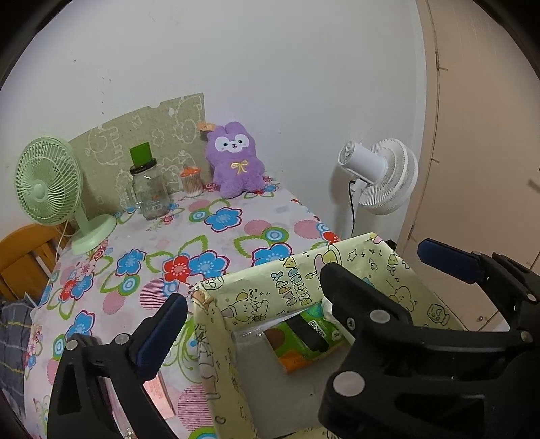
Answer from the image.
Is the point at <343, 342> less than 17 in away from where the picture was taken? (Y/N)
Y.

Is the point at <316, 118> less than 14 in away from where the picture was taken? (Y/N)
N.

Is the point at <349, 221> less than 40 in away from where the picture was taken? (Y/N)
Y.

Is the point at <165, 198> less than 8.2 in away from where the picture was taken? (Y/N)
N.

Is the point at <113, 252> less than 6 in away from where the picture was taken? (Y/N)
N.

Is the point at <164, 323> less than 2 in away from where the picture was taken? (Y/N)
N.

